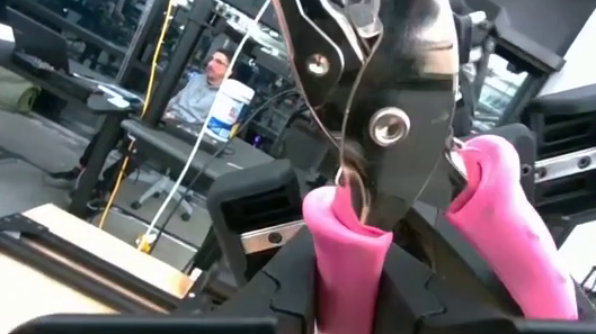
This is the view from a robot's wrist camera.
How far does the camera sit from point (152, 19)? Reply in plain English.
I'd say 315.8 cm.
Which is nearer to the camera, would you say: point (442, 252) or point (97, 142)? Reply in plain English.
The closer one is point (442, 252).
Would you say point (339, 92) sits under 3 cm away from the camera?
no
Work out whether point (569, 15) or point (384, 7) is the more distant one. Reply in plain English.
Point (569, 15) is the more distant one.
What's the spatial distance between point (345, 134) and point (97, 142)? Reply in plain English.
About 224.5 cm, straight-line.
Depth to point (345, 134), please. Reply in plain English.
7.3 cm from the camera.
